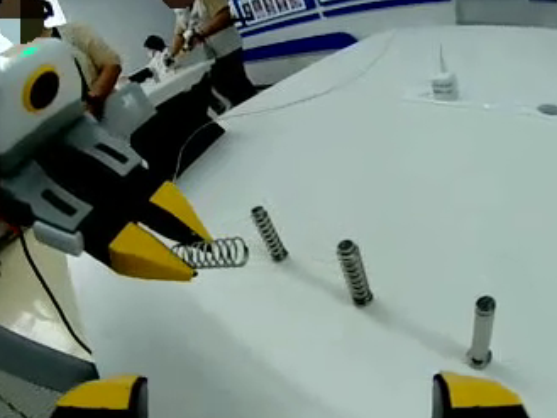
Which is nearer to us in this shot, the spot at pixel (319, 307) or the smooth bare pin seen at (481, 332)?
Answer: The smooth bare pin seen at (481, 332).
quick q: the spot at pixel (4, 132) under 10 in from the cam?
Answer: Yes.
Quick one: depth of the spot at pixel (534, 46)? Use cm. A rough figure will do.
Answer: 58 cm.
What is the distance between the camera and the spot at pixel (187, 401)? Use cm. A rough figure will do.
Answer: 24 cm.
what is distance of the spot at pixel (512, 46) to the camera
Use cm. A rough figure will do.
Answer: 62 cm.
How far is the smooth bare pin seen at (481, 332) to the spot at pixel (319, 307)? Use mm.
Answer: 136 mm.
